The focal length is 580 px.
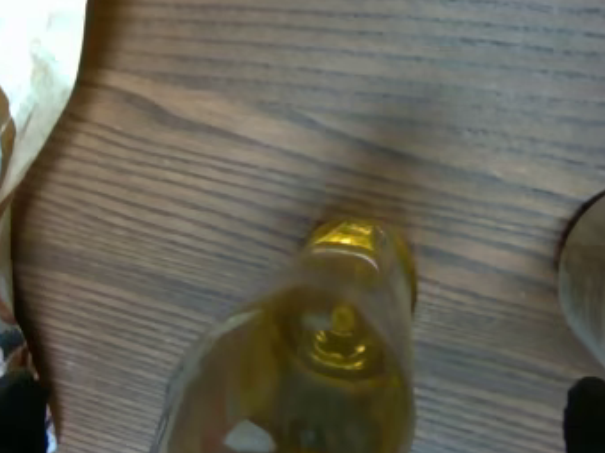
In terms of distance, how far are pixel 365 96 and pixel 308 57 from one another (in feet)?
0.083

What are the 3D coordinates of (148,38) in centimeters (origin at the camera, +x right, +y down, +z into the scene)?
(-5.8, -7.2, 21.7)

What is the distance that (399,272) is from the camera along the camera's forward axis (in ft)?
0.644

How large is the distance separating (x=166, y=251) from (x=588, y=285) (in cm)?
14.8

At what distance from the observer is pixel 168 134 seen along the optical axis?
0.220m

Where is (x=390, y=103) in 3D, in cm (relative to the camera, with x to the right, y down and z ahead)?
(3.2, -4.4, 20.4)

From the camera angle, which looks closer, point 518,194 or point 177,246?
point 518,194

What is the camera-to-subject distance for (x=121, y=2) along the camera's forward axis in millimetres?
217

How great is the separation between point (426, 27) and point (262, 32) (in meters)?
0.059

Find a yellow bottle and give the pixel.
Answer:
(326,356)

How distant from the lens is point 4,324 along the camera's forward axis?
0.721 ft

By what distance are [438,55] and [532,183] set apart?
0.183 ft

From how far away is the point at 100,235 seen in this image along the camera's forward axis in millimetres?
230

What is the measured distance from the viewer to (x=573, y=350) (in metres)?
0.204

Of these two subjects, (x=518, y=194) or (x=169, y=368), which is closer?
(x=518, y=194)

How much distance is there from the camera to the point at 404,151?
0.205 meters

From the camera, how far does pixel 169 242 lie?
22.5 centimetres

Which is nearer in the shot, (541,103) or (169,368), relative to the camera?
(541,103)
